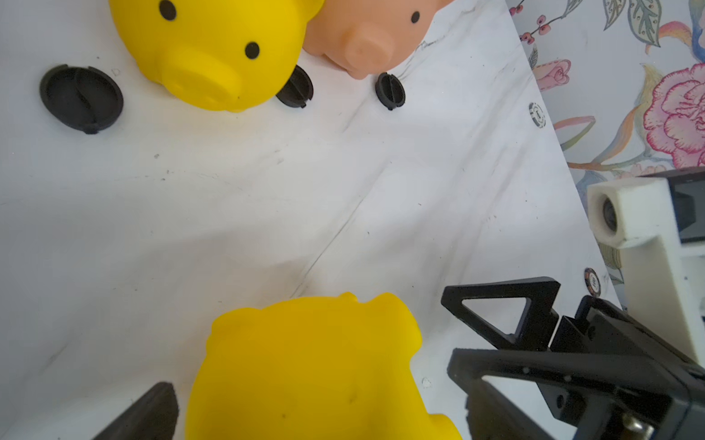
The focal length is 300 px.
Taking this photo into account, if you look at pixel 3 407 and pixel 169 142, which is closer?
pixel 3 407

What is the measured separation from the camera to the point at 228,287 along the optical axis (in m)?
0.176

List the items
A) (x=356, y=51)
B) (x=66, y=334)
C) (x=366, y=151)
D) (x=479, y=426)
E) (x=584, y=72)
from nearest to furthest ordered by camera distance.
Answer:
1. (x=479, y=426)
2. (x=66, y=334)
3. (x=356, y=51)
4. (x=366, y=151)
5. (x=584, y=72)

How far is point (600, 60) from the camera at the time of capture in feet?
1.814

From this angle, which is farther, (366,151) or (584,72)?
(584,72)

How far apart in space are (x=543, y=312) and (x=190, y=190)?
0.819 feet

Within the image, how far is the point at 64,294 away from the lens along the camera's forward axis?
0.131 meters

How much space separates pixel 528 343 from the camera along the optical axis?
231 millimetres

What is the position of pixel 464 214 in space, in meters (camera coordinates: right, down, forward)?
(0.117, -0.005, 0.338)

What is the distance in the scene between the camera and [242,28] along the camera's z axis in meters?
0.133

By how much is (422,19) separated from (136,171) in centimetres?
21.2

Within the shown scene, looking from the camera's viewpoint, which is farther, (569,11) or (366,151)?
(569,11)

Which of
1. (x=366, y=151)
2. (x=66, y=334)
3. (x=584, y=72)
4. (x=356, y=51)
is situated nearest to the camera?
(x=66, y=334)

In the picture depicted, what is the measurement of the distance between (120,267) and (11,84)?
0.333 feet

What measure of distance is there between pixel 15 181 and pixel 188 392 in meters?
0.129

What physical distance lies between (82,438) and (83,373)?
26mm

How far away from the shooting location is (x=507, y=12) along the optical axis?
1.844 feet

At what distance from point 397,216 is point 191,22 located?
0.202m

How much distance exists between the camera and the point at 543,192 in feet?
1.523

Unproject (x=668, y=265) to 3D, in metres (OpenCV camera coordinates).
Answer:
(0.140, 0.020, 0.150)

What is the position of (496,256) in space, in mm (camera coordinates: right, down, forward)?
(157, 39, 352)

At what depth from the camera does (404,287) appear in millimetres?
260

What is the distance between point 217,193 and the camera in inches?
7.36
